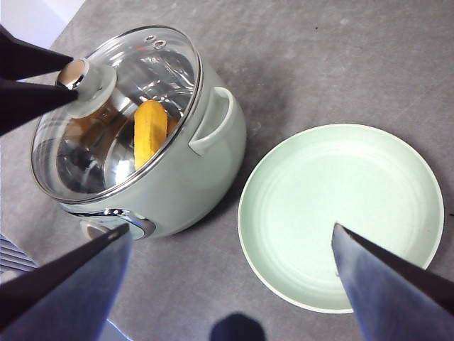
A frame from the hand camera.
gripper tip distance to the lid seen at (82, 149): 38.1 centimetres.
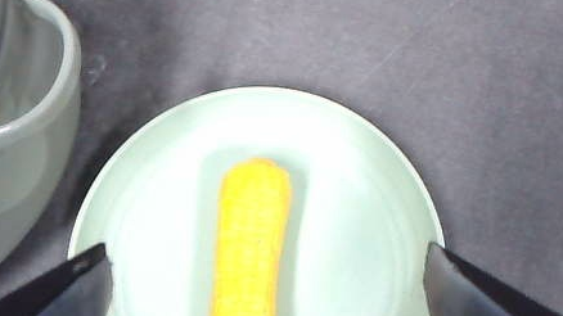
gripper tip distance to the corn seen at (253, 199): 17.2 centimetres.
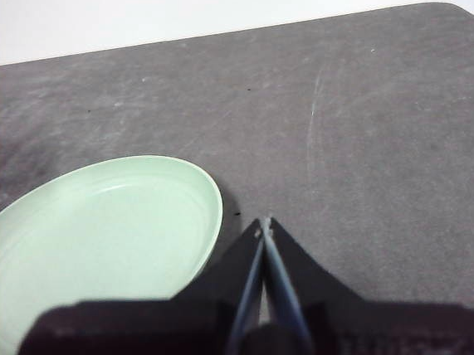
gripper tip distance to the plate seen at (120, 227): 21.8 centimetres.
